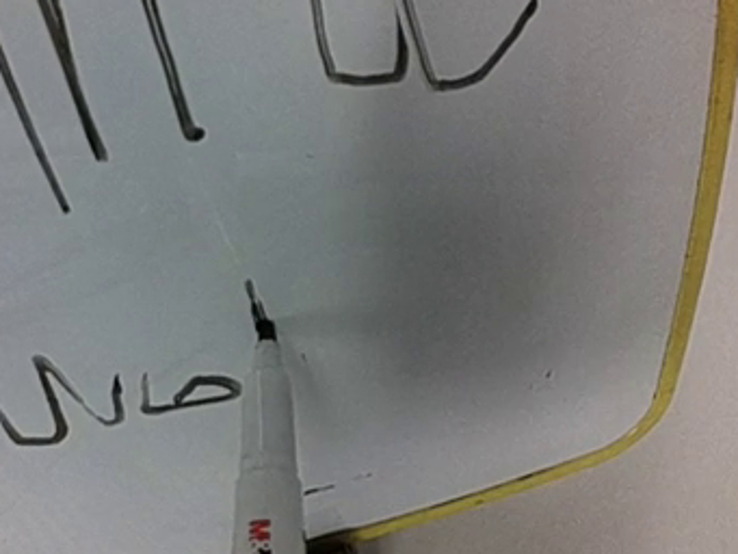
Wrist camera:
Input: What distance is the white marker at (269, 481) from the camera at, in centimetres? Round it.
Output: 10 cm.
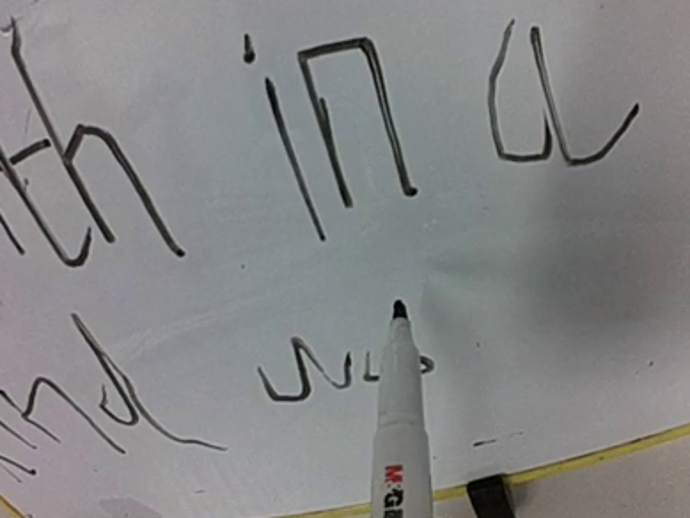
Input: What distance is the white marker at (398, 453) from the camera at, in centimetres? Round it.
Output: 10 cm.
